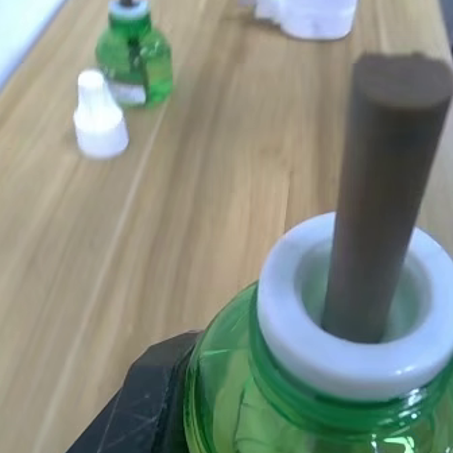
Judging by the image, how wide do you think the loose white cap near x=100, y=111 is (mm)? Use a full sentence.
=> The real width of the loose white cap near x=100, y=111 is roughly 22 millimetres.
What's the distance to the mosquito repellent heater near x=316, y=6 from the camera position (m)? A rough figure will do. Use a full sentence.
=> The depth of the mosquito repellent heater near x=316, y=6 is 0.32 metres.
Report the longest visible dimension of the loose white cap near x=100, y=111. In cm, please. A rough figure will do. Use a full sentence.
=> Taking its longest dimension, the loose white cap near x=100, y=111 measures about 4 centimetres.
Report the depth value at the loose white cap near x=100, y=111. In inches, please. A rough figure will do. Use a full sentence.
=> The camera is separated from the loose white cap near x=100, y=111 by 9 inches.
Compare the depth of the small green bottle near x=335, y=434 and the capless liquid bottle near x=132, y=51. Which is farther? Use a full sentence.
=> Checking the small green bottle near x=335, y=434 against the capless liquid bottle near x=132, y=51, the farther from the camera turns out to be the capless liquid bottle.
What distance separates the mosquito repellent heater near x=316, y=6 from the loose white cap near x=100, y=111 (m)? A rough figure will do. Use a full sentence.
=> The direct distance between the mosquito repellent heater near x=316, y=6 and the loose white cap near x=100, y=111 works out to 0.16 metres.
